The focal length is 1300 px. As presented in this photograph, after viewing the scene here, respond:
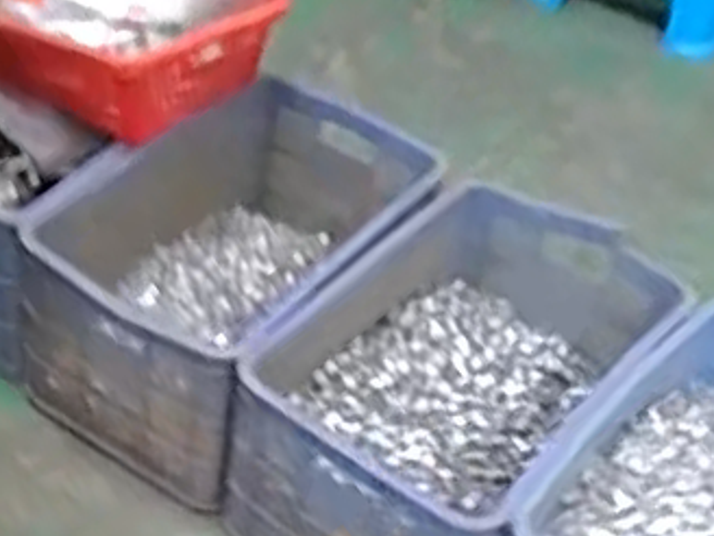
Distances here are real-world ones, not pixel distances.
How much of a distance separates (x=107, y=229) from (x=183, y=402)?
0.50 m

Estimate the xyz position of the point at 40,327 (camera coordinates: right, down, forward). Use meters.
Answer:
(-0.428, 0.081, 1.733)

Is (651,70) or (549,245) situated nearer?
(549,245)

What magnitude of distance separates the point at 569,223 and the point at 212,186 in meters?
0.58

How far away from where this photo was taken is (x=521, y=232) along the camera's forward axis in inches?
71.73

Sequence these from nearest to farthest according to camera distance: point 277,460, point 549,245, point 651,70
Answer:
point 277,460 < point 549,245 < point 651,70

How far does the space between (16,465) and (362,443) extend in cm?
47.3

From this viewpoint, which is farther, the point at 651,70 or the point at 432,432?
the point at 651,70

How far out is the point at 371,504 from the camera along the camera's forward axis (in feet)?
4.98

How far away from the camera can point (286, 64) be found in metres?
2.43

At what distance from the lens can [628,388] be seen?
156.8cm

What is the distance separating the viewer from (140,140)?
1.79m

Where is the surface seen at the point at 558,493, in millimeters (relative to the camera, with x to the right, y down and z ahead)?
(229, 259, 1511)

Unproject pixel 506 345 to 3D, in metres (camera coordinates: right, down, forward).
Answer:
(0.197, 0.104, 1.765)

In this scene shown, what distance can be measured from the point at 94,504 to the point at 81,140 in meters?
0.51

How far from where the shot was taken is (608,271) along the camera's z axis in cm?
181.8

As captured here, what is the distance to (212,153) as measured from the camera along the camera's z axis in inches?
80.29

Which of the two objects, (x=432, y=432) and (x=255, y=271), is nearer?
(x=432, y=432)

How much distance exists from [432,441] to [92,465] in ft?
1.60

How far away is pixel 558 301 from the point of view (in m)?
1.83

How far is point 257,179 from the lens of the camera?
2.08 meters

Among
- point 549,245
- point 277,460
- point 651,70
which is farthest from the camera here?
point 651,70

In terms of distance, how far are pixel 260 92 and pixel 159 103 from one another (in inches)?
10.26
